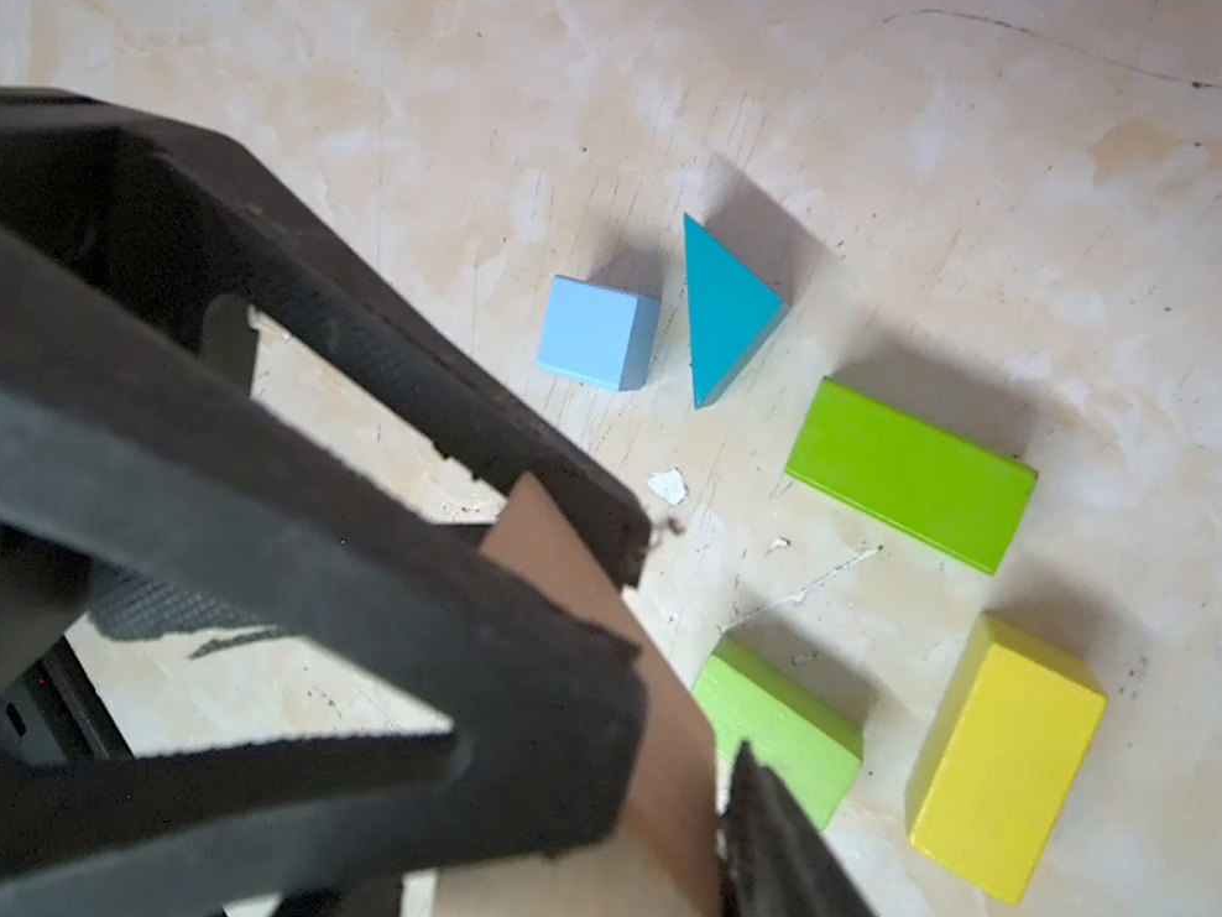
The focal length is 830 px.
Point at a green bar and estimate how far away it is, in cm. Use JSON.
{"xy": [873, 458], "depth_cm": 23.7}
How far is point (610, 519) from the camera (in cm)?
10.5
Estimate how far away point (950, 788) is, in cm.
22.7
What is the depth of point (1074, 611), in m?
0.243
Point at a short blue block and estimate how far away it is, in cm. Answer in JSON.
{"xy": [601, 324], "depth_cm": 26.7}
